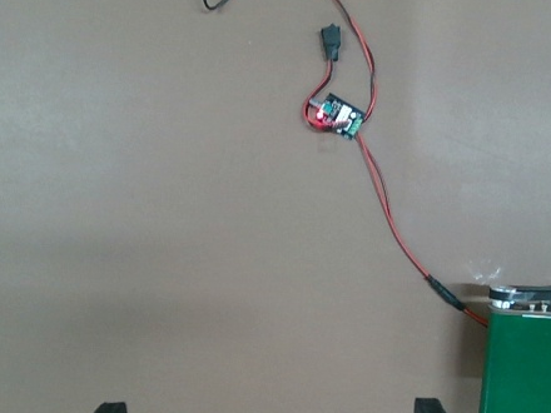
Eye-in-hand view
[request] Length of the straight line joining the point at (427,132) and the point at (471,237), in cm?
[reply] It comes to 13.6 cm.
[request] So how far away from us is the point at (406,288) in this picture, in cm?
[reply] About 57.2 cm from the camera.
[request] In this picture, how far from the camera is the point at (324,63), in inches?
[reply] About 22.1 in from the camera.
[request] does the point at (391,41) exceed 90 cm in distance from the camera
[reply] nope
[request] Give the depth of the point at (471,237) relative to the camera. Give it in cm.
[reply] Estimated at 56.5 cm.
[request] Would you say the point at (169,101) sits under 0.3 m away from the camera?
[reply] nope
